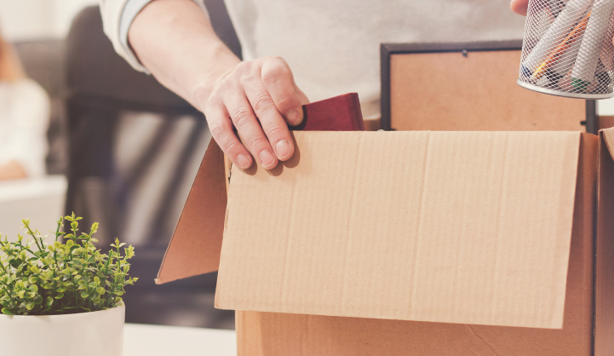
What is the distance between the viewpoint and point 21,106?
2508 mm

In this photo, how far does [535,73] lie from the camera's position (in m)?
0.51

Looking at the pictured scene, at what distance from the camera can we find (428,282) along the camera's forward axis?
1.52 ft

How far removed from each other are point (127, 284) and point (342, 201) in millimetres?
172

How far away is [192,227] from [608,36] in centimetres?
34

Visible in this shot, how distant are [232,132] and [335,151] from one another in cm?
8

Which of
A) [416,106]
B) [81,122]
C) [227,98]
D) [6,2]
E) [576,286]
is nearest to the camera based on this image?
[576,286]

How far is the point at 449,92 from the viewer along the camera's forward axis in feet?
2.52

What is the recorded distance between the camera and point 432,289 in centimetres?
46

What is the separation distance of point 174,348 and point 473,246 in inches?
15.4

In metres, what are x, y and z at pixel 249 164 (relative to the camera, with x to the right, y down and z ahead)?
(-0.04, -0.01, 0.52)

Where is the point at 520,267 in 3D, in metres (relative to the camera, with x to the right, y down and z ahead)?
(0.13, 0.05, 0.45)

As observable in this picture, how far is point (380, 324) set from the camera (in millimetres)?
509

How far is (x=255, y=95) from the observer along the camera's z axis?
1.73 ft

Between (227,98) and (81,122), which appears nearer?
(227,98)

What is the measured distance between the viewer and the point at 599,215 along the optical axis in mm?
463

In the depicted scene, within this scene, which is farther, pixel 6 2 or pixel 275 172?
pixel 6 2

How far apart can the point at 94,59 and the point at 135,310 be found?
1.66 feet

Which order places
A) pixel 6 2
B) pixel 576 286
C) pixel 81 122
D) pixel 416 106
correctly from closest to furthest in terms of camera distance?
pixel 576 286 < pixel 416 106 < pixel 81 122 < pixel 6 2

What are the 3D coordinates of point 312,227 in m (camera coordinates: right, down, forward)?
(0.00, 0.03, 0.50)

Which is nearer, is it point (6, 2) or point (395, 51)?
point (395, 51)

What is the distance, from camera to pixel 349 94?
0.52m

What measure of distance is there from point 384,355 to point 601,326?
0.47ft
